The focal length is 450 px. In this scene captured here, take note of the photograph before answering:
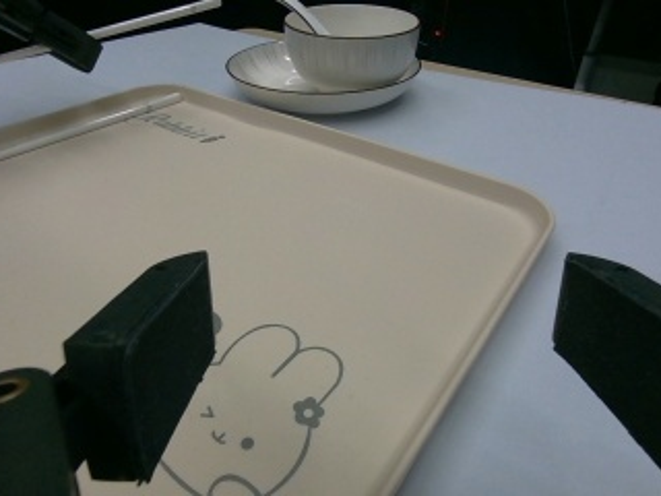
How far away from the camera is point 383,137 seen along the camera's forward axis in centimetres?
35.8

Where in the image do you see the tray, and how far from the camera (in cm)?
[343,218], 26.6 cm

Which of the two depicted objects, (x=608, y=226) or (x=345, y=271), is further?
(x=608, y=226)

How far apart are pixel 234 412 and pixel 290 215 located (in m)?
0.131

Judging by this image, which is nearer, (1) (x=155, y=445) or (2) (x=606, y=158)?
(1) (x=155, y=445)

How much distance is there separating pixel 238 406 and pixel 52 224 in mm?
177

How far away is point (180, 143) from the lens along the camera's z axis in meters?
0.351

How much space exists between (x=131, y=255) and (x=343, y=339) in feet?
0.419

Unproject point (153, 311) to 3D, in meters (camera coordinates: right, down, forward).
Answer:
(-0.029, 0.010, 0.074)

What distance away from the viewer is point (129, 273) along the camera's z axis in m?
0.231

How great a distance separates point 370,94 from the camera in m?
0.364

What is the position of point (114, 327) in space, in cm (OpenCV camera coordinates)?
(-3.3, 1.2, 6.9)

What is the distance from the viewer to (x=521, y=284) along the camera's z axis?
0.207 meters

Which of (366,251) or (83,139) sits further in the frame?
(83,139)

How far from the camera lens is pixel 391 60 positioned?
36.1 centimetres

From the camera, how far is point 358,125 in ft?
1.240

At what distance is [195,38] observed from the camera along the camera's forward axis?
62.7cm

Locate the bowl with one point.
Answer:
[352,42]

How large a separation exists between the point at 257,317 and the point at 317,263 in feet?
0.149
